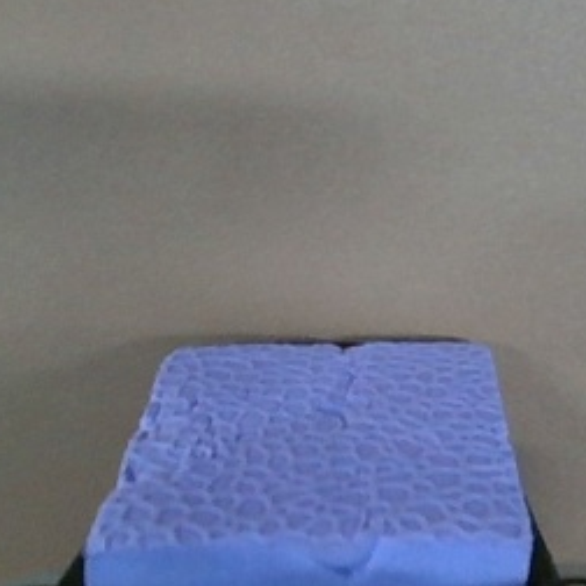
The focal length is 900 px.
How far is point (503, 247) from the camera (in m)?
0.170
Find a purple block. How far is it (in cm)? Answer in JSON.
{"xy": [310, 549], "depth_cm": 10.7}
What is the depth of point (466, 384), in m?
0.152
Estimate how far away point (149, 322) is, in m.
0.176
